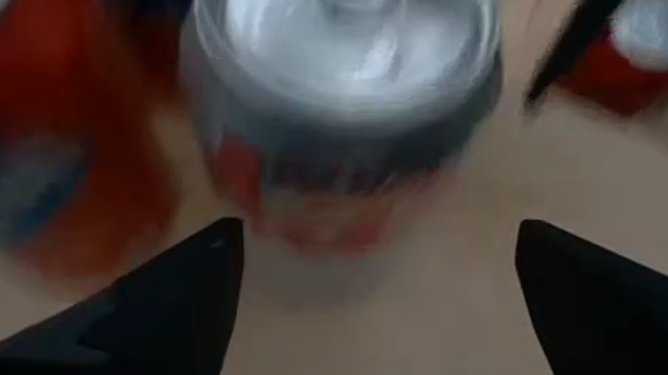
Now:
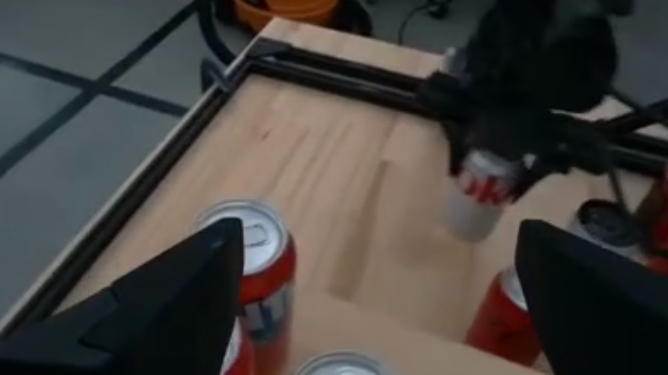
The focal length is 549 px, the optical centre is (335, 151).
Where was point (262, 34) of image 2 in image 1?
out of view
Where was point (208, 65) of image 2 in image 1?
out of view
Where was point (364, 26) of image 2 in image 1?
out of view
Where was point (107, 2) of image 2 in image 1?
out of view
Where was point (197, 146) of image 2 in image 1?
out of view
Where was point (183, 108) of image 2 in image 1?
out of view
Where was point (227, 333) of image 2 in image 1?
on the gripper
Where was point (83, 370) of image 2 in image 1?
on the gripper
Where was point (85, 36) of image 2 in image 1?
out of view
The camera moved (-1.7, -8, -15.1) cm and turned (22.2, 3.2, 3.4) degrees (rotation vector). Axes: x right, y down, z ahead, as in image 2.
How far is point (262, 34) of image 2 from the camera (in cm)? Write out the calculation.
In image 1: out of view, so can't triangulate
Depth ~ 95.1 cm
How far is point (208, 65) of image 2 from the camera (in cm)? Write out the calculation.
In image 1: out of view, so can't triangulate
Depth ~ 83.1 cm
